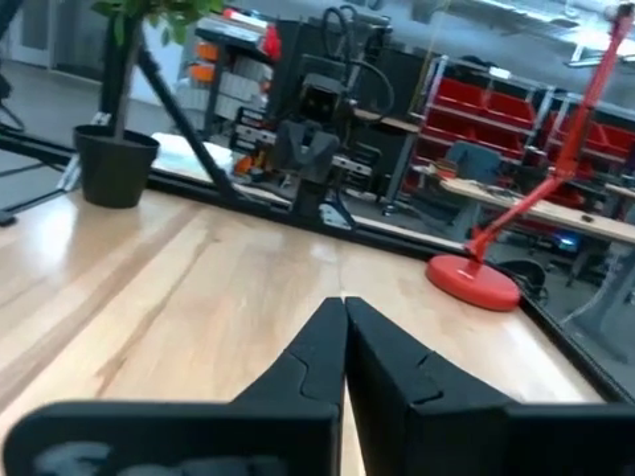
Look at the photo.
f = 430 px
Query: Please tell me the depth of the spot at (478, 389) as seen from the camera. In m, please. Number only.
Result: 0.06
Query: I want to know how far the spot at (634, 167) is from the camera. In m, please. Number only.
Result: 3.72
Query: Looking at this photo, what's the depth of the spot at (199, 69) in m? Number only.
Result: 2.58
